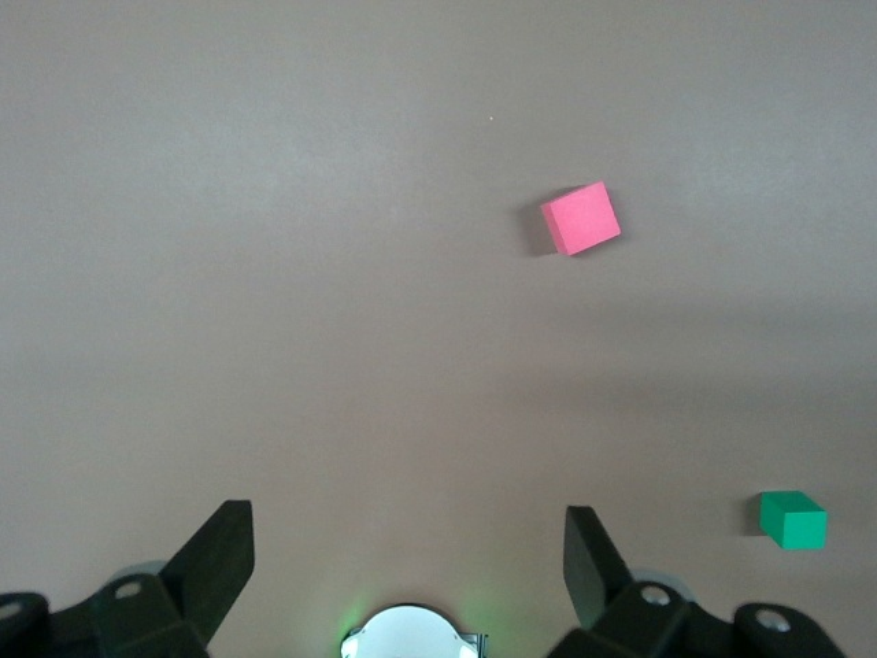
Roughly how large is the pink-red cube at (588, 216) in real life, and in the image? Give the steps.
True size ≈ 6.6 cm
Endpoints: (551, 231), (611, 207)
Size in pixels = √((611 - 551)² + (231 - 207)²) = 65 px
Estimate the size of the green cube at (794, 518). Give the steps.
True size ≈ 6.9 cm
Endpoints: (794, 491), (794, 549)
Size in pixels = 549 - 491 = 58 px
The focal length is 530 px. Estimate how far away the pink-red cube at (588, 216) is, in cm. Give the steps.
Depth = focal length × true size / size in pixels = 530 × 6.6 / 65 = 53.8 cm
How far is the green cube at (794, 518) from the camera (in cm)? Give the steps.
Depth = focal length × true size / size in pixels = 530 × 6.9 / 58 = 63.1 cm
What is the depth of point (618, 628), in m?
0.094
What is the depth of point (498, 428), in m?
0.668
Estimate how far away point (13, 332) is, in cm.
66.3
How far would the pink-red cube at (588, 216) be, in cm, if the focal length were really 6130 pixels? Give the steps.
Depth = focal length × true size / size in pixels = 6130 × 6.6 / 65 = 622.4 cm
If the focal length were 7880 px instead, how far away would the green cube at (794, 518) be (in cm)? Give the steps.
Depth = focal length × true size / size in pixels = 7880 × 6.9 / 58 = 937.4 cm
